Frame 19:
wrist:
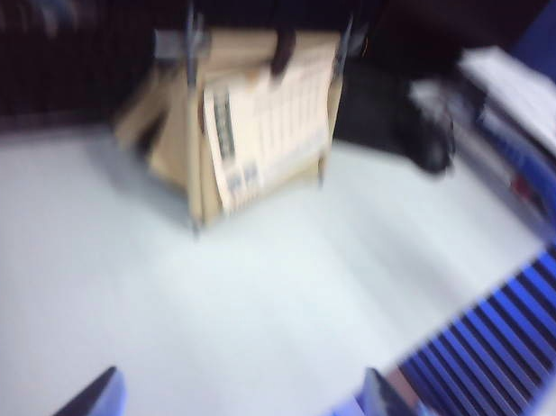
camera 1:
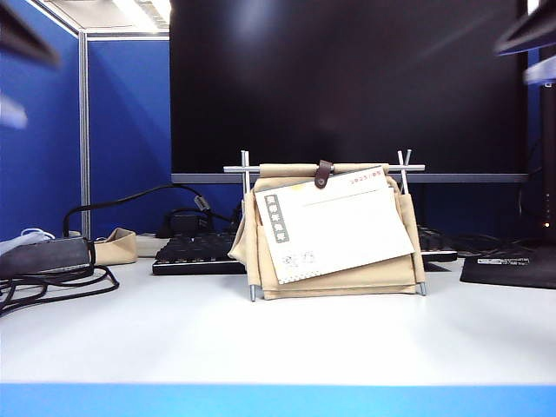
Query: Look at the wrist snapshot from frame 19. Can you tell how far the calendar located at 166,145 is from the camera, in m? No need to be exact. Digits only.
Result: 0.32
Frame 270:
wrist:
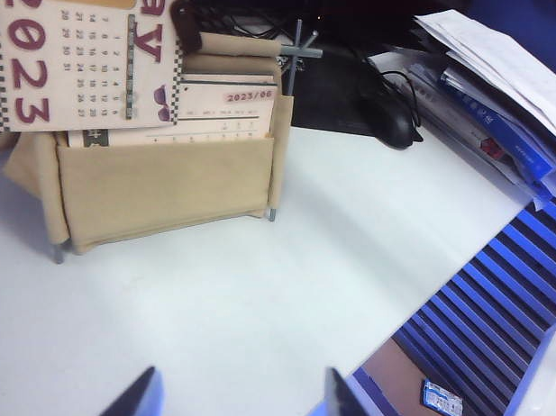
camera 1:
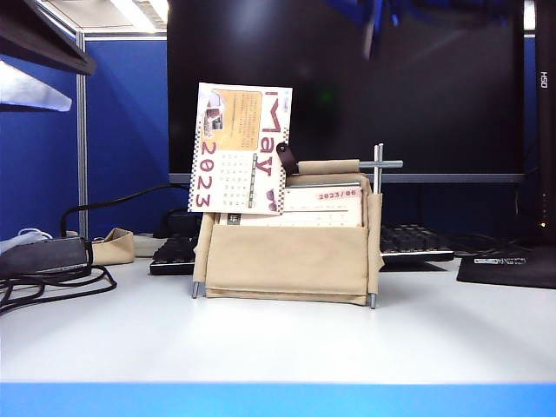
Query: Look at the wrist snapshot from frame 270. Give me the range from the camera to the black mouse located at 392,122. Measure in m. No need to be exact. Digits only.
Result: 0.60
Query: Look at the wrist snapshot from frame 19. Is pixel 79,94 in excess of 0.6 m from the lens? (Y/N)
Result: N
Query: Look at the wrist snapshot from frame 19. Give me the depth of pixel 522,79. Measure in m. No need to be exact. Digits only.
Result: 0.75
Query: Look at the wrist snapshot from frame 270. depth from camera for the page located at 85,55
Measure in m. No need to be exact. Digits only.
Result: 0.25
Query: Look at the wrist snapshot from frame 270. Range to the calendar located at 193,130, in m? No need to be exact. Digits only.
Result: 0.32
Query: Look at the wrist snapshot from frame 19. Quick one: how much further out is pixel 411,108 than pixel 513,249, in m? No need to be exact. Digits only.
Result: 0.16
